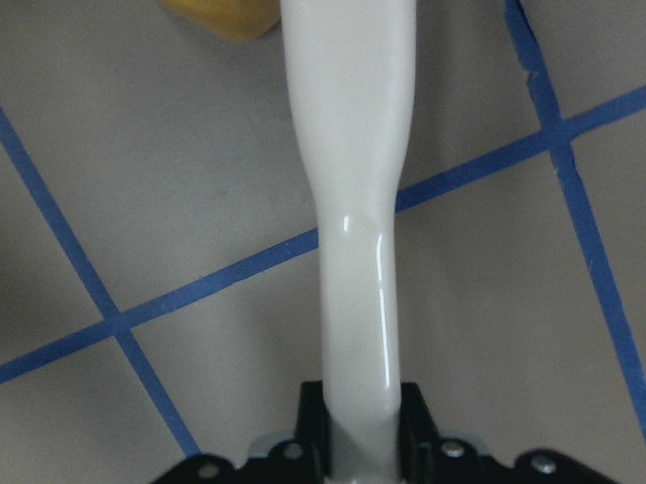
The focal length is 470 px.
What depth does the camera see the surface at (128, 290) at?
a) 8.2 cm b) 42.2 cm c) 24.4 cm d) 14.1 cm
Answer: c
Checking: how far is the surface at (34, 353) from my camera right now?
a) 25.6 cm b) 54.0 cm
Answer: a
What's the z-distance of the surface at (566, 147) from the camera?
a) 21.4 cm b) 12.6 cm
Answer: a
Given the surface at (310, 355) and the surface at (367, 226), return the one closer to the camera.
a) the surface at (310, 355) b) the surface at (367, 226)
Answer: b
